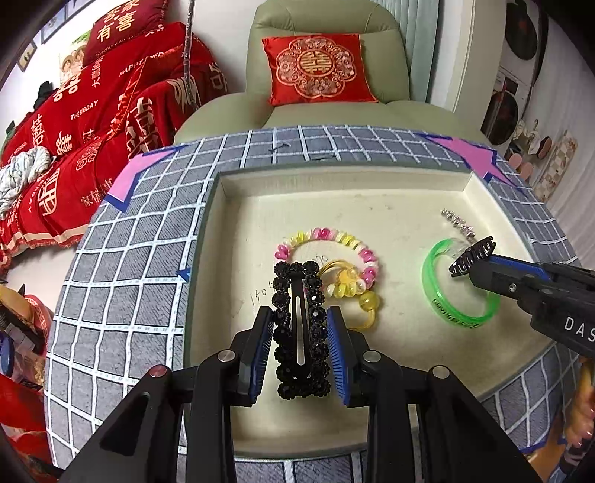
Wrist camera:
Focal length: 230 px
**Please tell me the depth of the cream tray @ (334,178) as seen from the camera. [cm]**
Somewhere near 21.0 centimetres.

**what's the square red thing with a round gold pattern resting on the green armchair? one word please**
cushion

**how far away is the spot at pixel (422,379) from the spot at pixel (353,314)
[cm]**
That's roughly 7.9 centimetres.

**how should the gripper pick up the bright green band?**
pinch it lightly by the rim so it doesn't get squashed out of shape.

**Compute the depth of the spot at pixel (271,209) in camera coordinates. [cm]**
Around 20.5 centimetres.

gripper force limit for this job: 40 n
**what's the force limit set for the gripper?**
the gripper force limit is 40 n.

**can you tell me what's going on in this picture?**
a black gripper is reaching over a shallow tray of small accessories on a grid-patterned surface, with a green armchair and red fabric covered in gold designs behind it.

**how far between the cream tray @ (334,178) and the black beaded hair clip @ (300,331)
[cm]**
~14.9 centimetres

